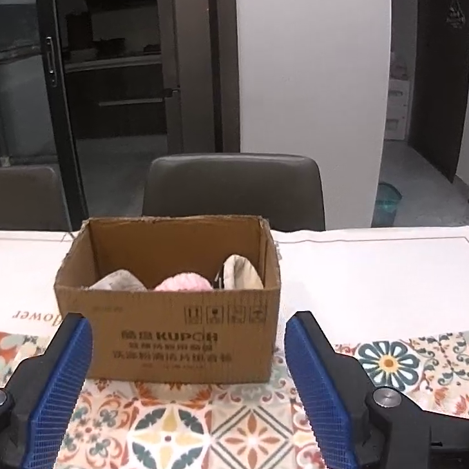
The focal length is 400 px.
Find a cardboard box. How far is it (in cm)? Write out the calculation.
Location: (147, 336)
Edge pixels: (57, 299), (279, 299)
Apparent size = 279 - 57 = 222 px
Physical size ≈ 22.4 cm
Distance = focal length · physical size / apparent size = 400 · 22.4 / 222 = 40.4 cm
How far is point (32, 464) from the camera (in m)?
0.07
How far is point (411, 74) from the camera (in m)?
3.08
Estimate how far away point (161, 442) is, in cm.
37.7
